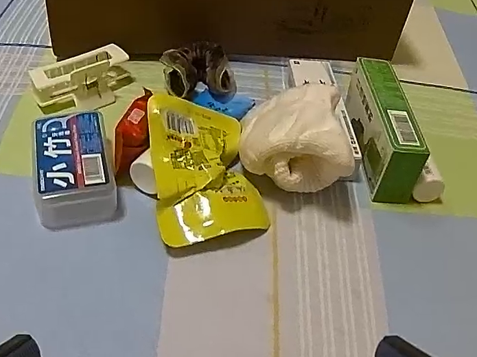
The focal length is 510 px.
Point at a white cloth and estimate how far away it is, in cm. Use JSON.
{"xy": [296, 141], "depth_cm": 33.0}
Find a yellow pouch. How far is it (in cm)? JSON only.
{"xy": [204, 200], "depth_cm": 34.3}
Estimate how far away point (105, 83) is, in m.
0.420
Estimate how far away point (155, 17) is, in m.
0.435
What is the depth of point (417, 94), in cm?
47.5
